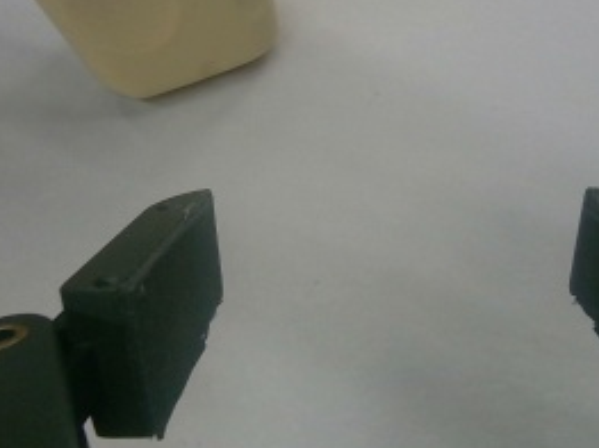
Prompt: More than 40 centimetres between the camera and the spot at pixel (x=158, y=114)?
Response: no

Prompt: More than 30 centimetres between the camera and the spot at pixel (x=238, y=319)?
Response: no

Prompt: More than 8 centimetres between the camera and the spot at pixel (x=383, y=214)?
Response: yes

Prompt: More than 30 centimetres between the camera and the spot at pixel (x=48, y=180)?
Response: no

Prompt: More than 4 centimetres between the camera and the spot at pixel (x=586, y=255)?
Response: yes

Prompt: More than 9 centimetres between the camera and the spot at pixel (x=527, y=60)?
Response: yes

